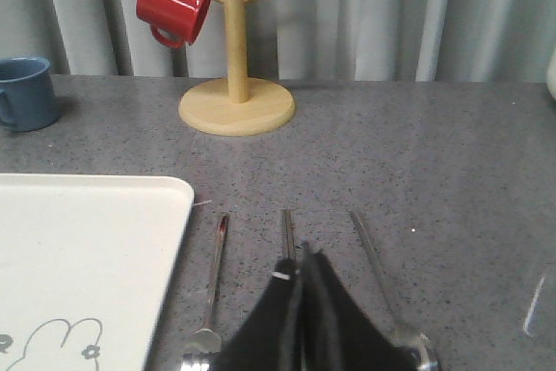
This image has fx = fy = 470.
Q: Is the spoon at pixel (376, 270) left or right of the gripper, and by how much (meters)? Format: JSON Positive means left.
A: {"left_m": -0.06}
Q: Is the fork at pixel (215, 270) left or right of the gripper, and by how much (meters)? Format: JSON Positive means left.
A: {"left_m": 0.07}
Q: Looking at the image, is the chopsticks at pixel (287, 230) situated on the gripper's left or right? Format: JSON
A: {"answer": "left"}
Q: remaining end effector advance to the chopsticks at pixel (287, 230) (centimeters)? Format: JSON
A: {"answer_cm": 28}
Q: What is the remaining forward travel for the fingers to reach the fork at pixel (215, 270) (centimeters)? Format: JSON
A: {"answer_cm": 23}
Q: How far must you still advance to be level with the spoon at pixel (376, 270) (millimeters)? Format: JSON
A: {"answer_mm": 232}
